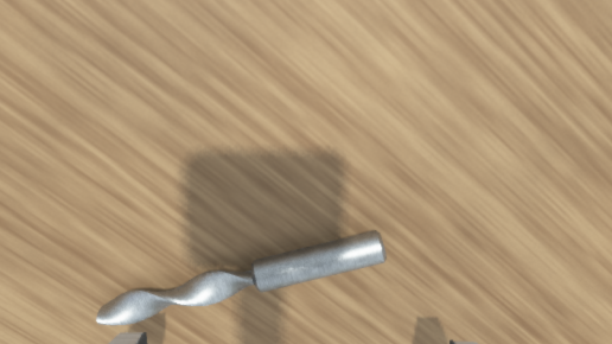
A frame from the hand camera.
Distance (the surface at (82, 198), the surface at (233, 313)) (mm) ... 62
viewer distance to the surface at (233, 313) (mm) ... 180
the surface at (255, 148) z-depth (mm) ... 158
the surface at (502, 267) depth (mm) ... 178
the surface at (246, 53) camera distance (mm) ... 147
the surface at (600, 51) camera range (mm) ... 152
distance from camera to the surface at (82, 198) (mm) ... 161
the surface at (364, 326) to the surface at (255, 148) dist (mm) ... 75
